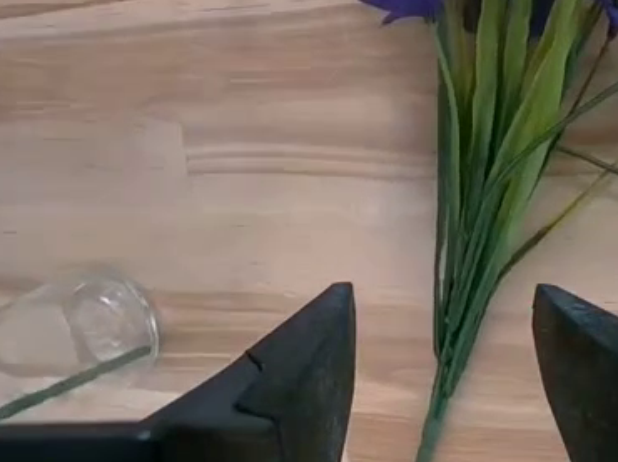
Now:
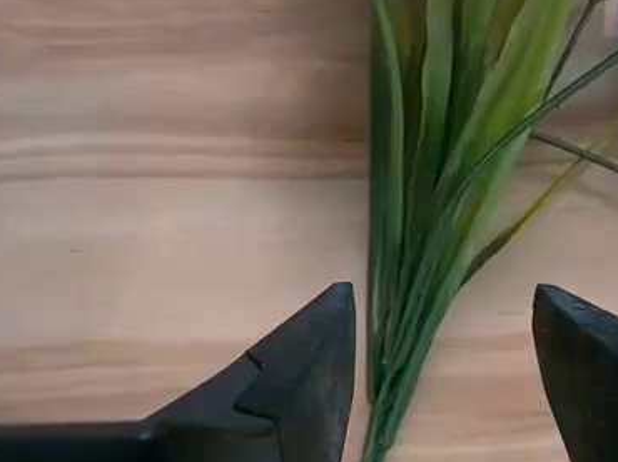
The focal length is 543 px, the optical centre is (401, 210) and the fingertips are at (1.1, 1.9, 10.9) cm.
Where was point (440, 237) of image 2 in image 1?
[484, 224]
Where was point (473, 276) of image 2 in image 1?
[522, 262]
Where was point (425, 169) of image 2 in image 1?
[482, 173]
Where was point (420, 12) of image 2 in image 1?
[474, 61]
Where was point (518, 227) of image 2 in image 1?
[554, 225]
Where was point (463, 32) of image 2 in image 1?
[504, 76]
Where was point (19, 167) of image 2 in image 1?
[209, 165]
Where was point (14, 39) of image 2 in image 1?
[212, 78]
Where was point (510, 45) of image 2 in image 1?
[533, 85]
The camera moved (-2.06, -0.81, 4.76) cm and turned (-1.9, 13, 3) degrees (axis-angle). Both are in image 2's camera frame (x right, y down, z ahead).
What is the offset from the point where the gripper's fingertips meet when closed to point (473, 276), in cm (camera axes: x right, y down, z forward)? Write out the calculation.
In image 1: (522, 262)
Lens distortion: small
Corrected for the turn = (522, 262) rotated by (1.9, -13, -3) degrees = (399, 240)
Disparity in x = 399 - 473 = -74 px
Pixels from centre = 399 - 401 = -2 px
Depth = (focal length * move right - pixels from centre * move ahead) / disparity = (543 * (-2.06) - (-2) * 4.76) / (-74) = (-1118.58 - (-9.52)) / (-74) = -1109.06 / (-74) = 15.0 cm
Right of the camera = (x - centre x) * depth / focal length = (473 - 401) * 15.0 / 543 = 2.0 cm
Down from the camera = (y - centre y) * depth / focal length = (276 - 210) * 15.0 / 543 = 1.8 cm
Offset = (right, down, depth) - fingertips = (2.0, 1.8, 15.0) - (1.1, 1.9, 10.9) = (0.9, -0.1, 4.1) cm
Between the fingers? no
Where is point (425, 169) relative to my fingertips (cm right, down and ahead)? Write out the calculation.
In image 1: (482, 173)
Lens distortion: small
Corrected for the turn = (482, 173) rotated by (1.9, -13, -3) degrees = (356, 154)
Disparity in x = 356 - 425 = -69 px
Pixels from centre = 356 - 401 = -45 px
Depth = (focal length * move right - pixels from centre * move ahead) / disparity = (543 * (-2.06) - (-45) * 4.76) / (-69) = (-1118.58 - (-214.2)) / (-69) = -904.38 / (-69) = 13.1 cm
Right of the camera = (x - centre x) * depth / focal length = (425 - 401) * 13.1 / 543 = 0.6 cm
Down from the camera = (y - centre y) * depth / focal length = (169 - 210) * 13.1 / 543 = -1.0 cm
Offset = (right, down, depth) - fingertips = (0.6, -1.0, 13.1) - (1.1, 1.9, 10.9) = (-0.5, -2.9, 2.2) cm
Between the fingers? no
